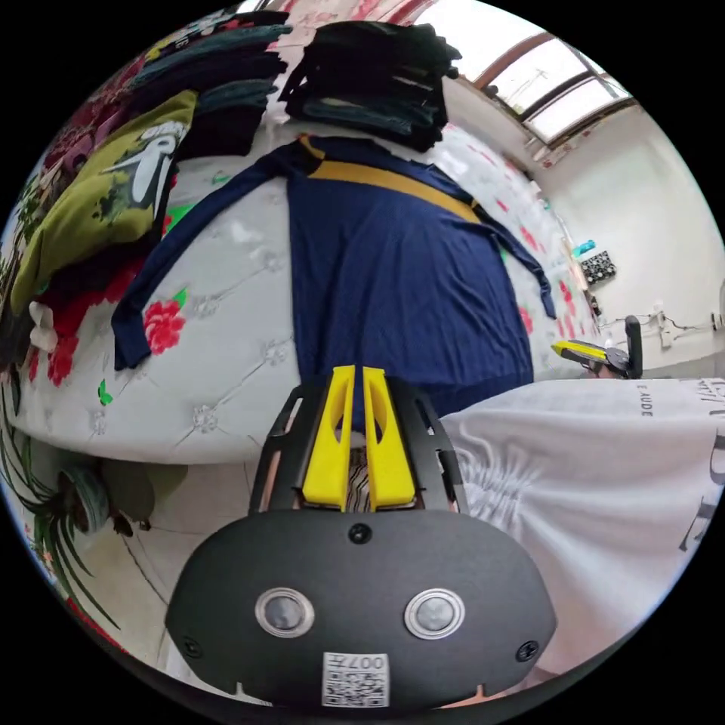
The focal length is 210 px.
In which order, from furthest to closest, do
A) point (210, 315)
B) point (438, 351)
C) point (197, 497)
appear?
point (197, 497)
point (438, 351)
point (210, 315)

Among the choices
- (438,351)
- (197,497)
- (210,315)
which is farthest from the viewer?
(197,497)

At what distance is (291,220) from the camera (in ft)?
1.086

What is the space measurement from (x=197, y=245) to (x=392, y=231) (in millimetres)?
385

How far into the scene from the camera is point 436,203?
1.586 feet

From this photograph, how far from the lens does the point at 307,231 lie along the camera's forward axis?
33.8 cm

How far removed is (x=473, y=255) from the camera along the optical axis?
0.482 metres

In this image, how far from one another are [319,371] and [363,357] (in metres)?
0.071

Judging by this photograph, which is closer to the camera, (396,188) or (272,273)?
(272,273)

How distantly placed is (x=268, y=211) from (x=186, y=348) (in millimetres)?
293

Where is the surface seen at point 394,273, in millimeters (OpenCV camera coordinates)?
(58, -176, 380)

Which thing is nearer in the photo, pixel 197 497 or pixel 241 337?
pixel 241 337

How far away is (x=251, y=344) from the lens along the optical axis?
10.99 inches

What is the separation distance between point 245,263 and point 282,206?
6.00 inches

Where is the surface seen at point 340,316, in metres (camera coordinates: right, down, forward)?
(-0.037, -0.077, 0.326)

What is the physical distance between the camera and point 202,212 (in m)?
0.256

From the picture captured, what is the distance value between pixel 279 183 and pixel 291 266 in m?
0.240

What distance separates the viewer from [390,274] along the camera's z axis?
37.6cm

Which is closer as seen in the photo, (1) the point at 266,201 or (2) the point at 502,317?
(1) the point at 266,201

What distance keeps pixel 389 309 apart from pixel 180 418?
0.373 meters

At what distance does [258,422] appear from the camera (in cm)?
26.3

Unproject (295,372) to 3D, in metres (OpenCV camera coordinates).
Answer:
(-0.097, 0.009, 0.292)

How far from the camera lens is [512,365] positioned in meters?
0.461
